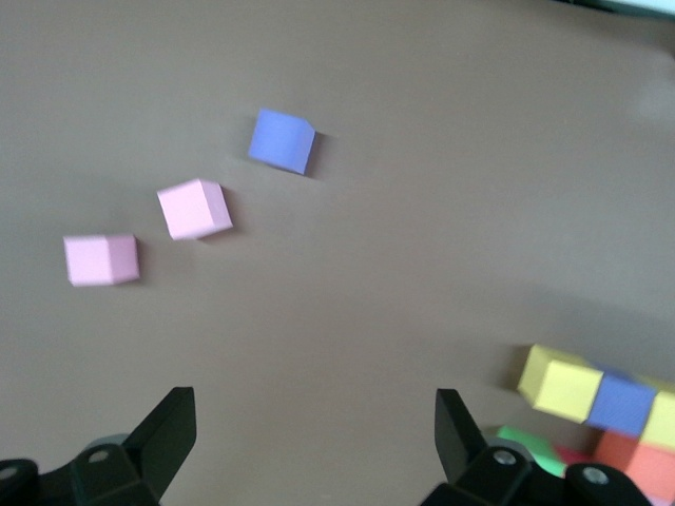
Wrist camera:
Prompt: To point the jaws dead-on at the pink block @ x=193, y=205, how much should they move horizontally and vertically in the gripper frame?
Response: 176mm left, then 97mm up

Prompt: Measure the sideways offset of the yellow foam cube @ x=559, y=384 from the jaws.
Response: 270mm right

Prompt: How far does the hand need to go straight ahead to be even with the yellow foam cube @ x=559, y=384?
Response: about 309mm

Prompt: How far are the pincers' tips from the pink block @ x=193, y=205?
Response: about 413mm

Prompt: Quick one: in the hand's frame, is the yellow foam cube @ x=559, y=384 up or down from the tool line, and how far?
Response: 116mm down

